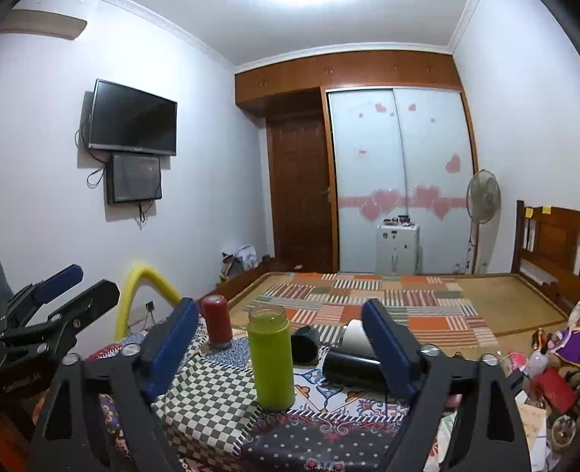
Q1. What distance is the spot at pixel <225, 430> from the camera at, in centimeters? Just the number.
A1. 25.6

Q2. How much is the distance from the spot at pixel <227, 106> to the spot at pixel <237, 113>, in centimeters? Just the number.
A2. 21.4

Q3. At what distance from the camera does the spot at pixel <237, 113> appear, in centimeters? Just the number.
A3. 242.8

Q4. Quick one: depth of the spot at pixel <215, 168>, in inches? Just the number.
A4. 82.3

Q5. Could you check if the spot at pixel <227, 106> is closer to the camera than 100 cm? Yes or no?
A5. No.

